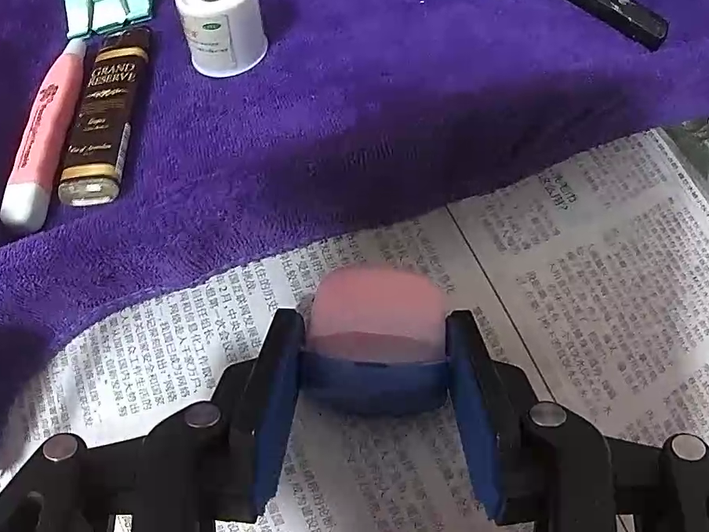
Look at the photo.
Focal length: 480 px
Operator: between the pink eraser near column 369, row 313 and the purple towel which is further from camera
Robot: the purple towel
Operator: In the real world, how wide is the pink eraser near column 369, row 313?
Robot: 0.032m
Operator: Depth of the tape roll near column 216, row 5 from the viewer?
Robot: 0.146m
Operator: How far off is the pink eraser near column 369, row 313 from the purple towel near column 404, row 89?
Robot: 0.087m
